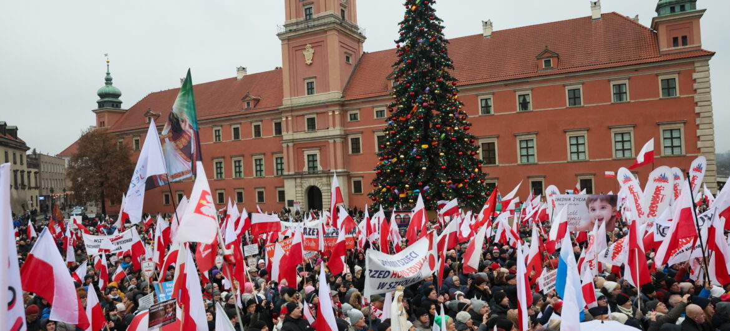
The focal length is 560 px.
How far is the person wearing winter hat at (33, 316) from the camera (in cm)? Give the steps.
Edges: (32, 304), (33, 330)
Real size ≈ 40.8 cm
Size in the image = √((33 - 32)² + (330 - 304)²) = 26 px
Depth = focal length × real size / size in the image = 560 × 40.8 / 26 = 878.8 cm
